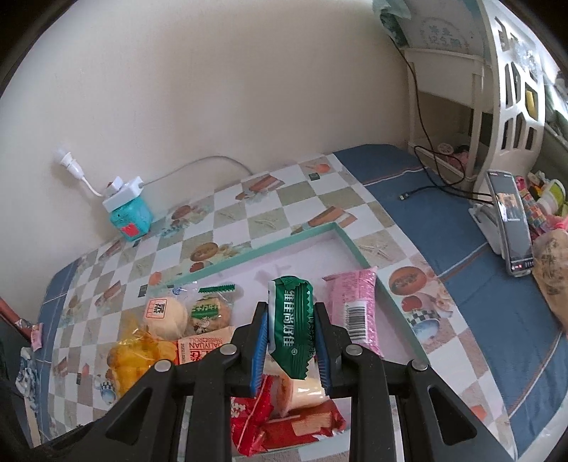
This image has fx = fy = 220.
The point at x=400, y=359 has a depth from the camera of 7.0 in.
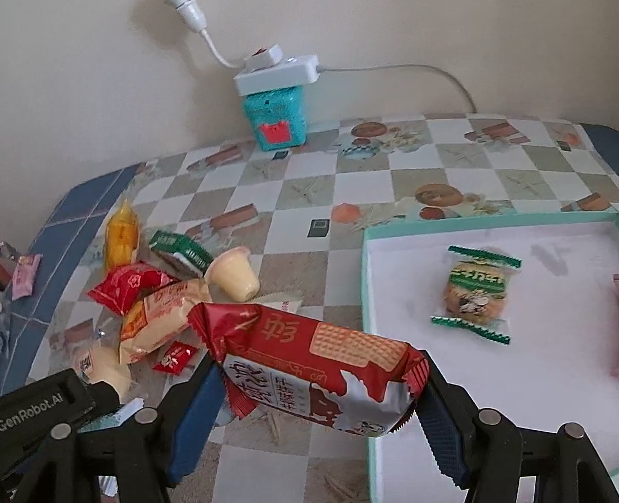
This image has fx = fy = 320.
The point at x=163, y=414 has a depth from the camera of 2.8 in.
